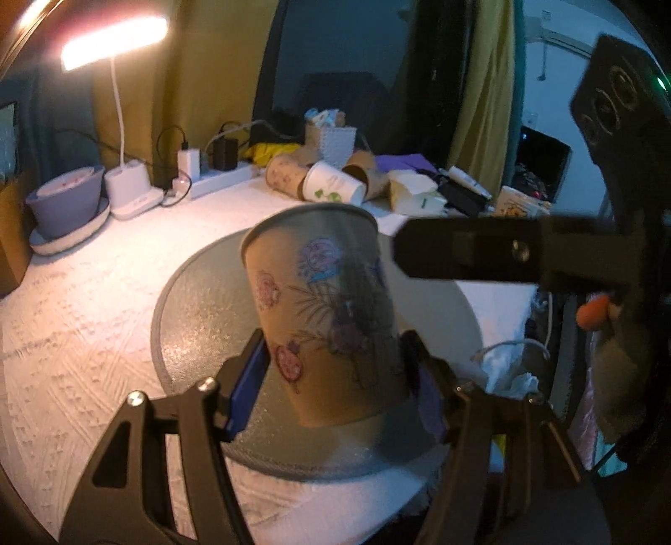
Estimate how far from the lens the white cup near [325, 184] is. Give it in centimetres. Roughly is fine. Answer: 38 centimetres
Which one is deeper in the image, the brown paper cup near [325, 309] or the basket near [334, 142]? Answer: the basket
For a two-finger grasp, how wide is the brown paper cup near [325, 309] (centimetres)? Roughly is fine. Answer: 5 centimetres
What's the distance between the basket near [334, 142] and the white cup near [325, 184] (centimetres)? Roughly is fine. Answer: 23 centimetres
